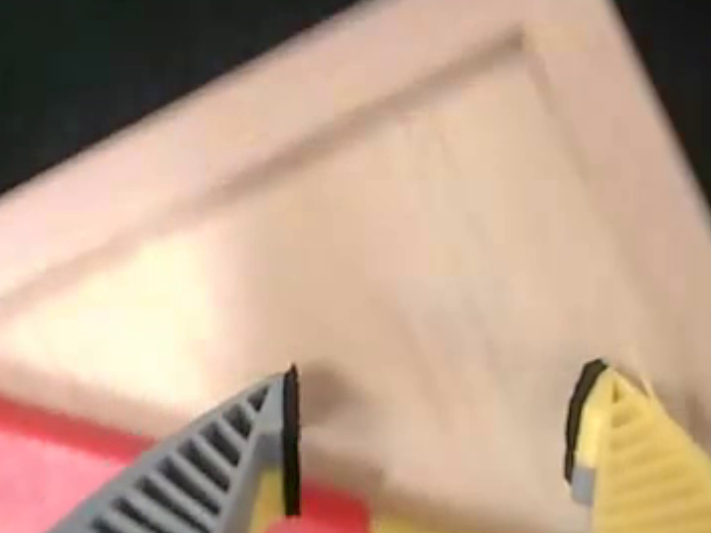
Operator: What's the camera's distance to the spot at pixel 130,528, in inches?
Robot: about 3.7 inches
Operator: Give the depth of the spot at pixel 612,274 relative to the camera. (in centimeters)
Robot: about 12.0 centimeters
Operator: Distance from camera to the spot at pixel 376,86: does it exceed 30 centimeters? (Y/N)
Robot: N
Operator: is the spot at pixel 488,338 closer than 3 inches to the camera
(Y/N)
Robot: N
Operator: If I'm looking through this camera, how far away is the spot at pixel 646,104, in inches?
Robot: about 4.5 inches
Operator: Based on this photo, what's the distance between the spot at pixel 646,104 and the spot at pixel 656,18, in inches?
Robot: about 0.4 inches
